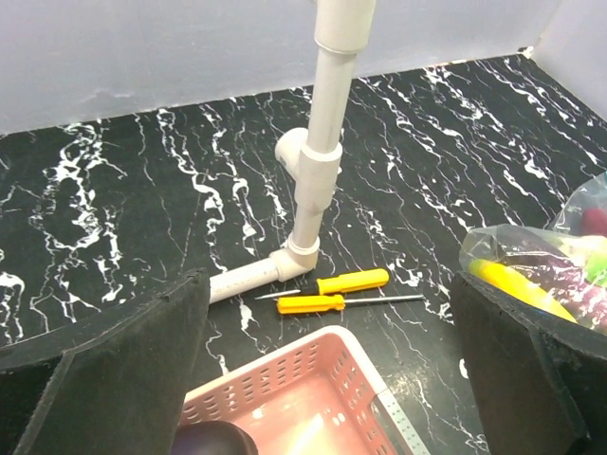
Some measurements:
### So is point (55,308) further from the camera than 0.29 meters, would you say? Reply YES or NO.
YES

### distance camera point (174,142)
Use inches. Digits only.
22.5

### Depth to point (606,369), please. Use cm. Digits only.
6.2

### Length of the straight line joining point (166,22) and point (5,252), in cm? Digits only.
32.8

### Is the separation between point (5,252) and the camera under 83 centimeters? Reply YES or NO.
YES

